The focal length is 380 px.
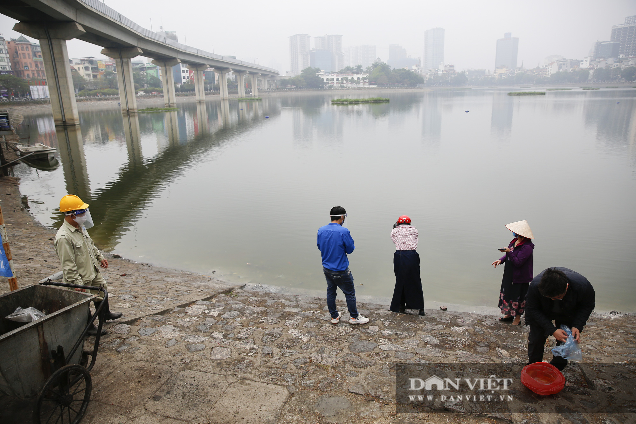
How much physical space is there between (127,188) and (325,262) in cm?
1281

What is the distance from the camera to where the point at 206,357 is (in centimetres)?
419

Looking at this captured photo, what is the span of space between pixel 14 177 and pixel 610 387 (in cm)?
2016

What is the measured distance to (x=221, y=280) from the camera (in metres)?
7.55

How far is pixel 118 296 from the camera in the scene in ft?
19.5

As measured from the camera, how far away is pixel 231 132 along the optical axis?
3212 centimetres

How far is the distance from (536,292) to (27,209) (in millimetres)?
14364

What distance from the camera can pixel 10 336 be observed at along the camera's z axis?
9.21 ft

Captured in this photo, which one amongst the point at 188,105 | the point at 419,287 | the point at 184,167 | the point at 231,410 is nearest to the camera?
the point at 231,410

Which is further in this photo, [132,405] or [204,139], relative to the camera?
[204,139]

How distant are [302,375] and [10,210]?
11964 mm

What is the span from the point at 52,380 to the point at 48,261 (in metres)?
5.69

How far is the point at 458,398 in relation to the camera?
3441mm

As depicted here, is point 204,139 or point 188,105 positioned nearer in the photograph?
point 204,139

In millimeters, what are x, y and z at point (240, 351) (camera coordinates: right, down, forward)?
(-892, 1607, 4363)

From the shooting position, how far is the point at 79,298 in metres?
3.64

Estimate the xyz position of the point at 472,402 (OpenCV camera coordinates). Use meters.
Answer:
(1.38, 1.71, 3.39)

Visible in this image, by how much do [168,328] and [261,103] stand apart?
249 feet

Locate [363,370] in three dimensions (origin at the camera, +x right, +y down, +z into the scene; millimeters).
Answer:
(476, 1668, 3965)

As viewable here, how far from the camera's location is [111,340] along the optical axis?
446cm

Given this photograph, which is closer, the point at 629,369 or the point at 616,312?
the point at 629,369

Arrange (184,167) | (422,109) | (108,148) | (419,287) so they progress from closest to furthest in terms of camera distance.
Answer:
1. (419,287)
2. (184,167)
3. (108,148)
4. (422,109)

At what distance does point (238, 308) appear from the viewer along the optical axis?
579cm
